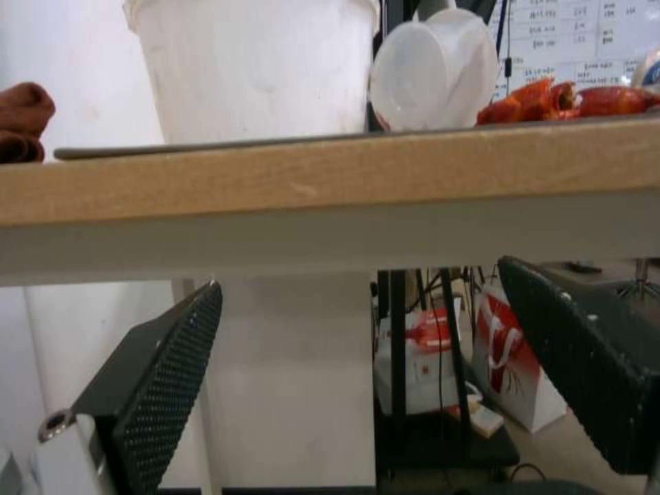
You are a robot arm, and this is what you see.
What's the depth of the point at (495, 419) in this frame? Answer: Roughly 105.2 cm
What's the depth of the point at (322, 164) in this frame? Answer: Roughly 14.7 cm
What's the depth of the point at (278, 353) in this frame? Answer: Roughly 88.2 cm
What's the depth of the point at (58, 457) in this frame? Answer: Roughly 6.0 cm
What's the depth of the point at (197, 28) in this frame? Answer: Roughly 22.5 cm
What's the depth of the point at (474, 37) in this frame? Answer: Roughly 22.8 cm
